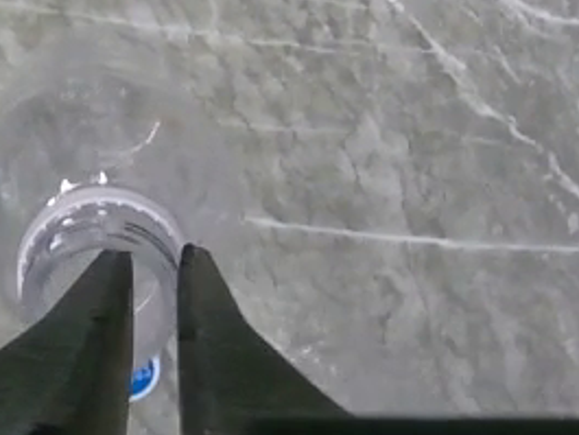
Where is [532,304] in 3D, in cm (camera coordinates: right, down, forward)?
(10.5, 3.8, 39.6)

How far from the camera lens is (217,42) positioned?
33.6 centimetres

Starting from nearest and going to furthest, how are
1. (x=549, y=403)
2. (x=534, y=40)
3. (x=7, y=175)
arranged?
(x=7, y=175), (x=534, y=40), (x=549, y=403)

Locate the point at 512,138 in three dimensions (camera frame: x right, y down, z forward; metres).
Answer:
(0.092, -0.033, 0.371)

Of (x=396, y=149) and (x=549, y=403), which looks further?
(x=549, y=403)

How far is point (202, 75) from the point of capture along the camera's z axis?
0.34 m

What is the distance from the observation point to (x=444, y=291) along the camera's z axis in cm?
38.6

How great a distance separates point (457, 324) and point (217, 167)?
0.13 m

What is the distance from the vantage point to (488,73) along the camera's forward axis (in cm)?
36.1

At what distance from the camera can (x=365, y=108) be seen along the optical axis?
1.167ft

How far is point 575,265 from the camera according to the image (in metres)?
0.39

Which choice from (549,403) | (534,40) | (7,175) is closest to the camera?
(7,175)

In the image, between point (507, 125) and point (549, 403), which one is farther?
point (549, 403)

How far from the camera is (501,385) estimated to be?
0.41 m

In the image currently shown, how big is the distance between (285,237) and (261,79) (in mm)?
67

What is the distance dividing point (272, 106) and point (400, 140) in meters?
0.06

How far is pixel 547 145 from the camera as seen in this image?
37.5 centimetres

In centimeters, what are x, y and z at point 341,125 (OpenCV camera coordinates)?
(2.1, -3.8, 35.6)

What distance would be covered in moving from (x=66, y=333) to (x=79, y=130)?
0.24 meters

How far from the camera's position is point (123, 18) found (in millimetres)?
327

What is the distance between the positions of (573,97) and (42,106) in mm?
219

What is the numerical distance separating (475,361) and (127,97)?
0.19 meters
